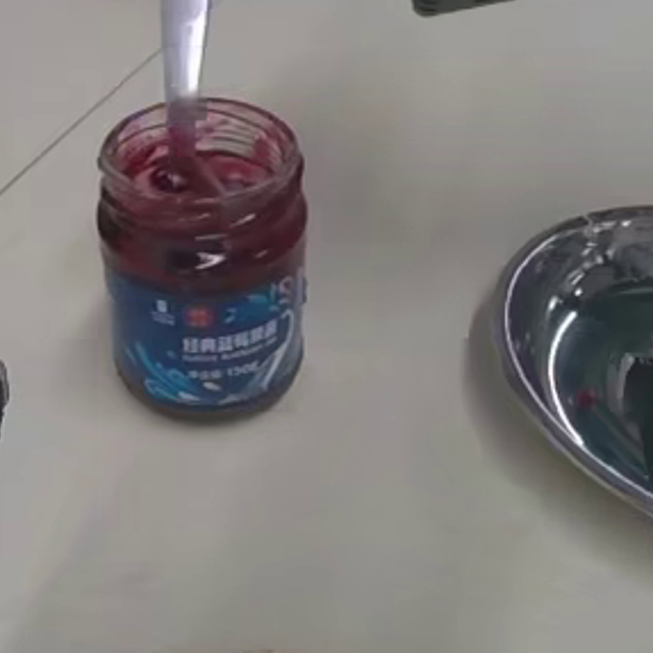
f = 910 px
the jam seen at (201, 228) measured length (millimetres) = 88
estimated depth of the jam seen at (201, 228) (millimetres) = 222
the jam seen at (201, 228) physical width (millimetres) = 51
